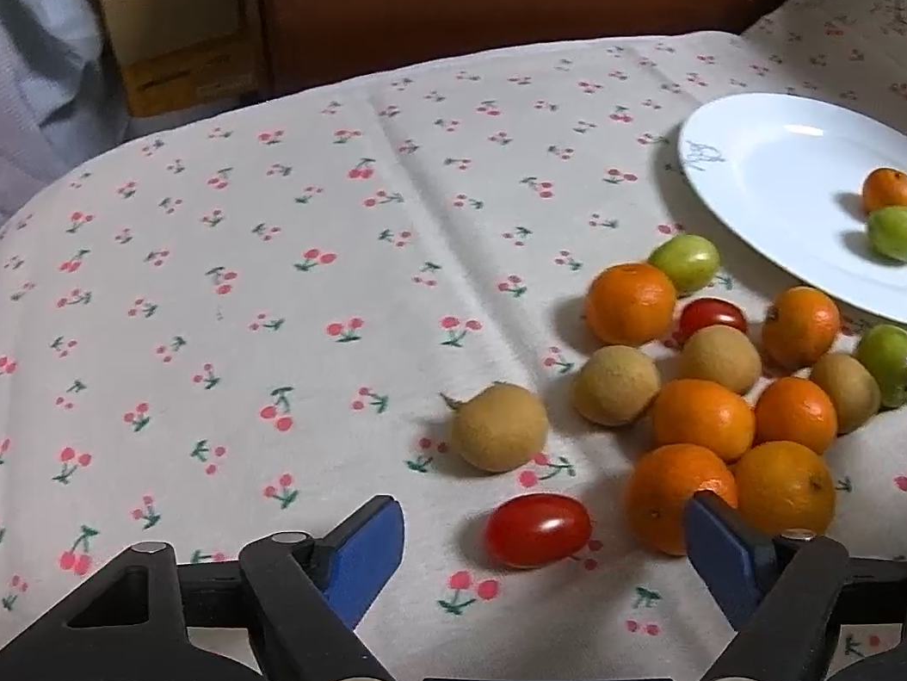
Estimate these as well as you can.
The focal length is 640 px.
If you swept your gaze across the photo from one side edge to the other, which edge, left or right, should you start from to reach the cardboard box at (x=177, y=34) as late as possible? right
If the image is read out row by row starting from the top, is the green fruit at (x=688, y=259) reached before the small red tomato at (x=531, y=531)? yes
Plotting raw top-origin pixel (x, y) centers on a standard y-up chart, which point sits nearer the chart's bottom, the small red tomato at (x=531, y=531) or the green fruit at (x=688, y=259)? the green fruit
